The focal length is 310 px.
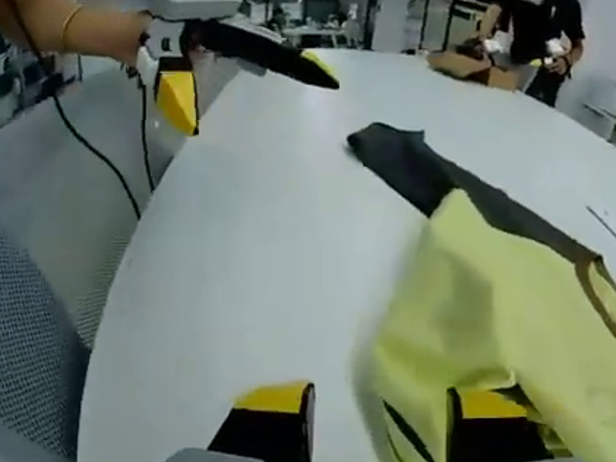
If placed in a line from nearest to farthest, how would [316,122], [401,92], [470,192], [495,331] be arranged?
[495,331], [470,192], [316,122], [401,92]

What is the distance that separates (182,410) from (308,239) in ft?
0.528

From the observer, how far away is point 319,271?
22.4cm

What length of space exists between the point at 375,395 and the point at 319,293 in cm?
8.0

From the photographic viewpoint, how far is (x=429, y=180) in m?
0.316

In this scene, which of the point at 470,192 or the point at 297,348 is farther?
the point at 470,192

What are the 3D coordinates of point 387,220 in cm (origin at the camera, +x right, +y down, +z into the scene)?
(7.0, -1.0, 26.8)

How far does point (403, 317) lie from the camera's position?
0.524ft

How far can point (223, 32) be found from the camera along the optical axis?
0.730 feet

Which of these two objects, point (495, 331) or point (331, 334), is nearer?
point (495, 331)

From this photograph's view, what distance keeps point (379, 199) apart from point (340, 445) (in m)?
0.225

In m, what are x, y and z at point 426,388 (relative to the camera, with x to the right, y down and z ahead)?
(0.055, 0.077, 0.129)

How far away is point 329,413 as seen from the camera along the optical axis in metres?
0.142

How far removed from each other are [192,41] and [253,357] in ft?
0.821

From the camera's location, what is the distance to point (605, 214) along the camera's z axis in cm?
29.4

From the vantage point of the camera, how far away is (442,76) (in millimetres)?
955

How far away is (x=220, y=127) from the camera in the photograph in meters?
0.485

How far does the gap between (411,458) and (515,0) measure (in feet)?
5.231

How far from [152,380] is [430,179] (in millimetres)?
318

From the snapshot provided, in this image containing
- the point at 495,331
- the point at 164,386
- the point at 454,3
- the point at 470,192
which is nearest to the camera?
the point at 495,331

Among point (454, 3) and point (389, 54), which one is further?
point (454, 3)

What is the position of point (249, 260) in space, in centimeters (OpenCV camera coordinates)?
(-4.6, 2.3, 23.7)

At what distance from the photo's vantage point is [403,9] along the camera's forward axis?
4.454m
